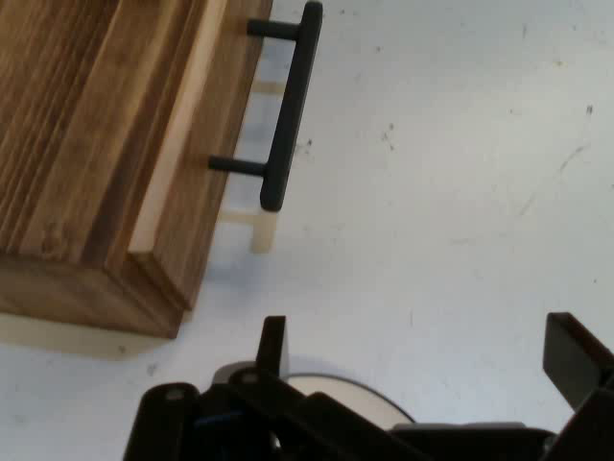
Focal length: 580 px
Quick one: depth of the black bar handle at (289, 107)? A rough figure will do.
I'd say 42cm.
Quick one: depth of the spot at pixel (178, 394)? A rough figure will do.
I'd say 12cm.
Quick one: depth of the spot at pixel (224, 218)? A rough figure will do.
I'd say 46cm.
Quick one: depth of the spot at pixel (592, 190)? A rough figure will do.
I'd say 45cm.
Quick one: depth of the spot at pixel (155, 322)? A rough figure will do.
I'd say 39cm.
